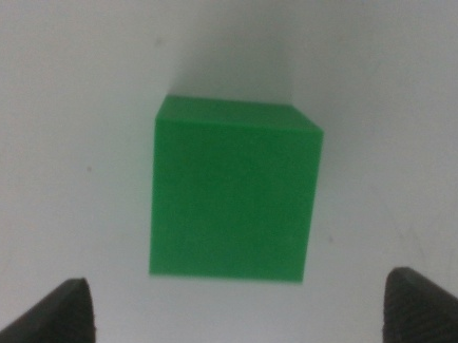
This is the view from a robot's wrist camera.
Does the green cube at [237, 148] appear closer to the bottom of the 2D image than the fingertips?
no
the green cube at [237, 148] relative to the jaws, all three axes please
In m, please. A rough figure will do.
0.00 to the left, then 0.03 up, then 0.03 forward
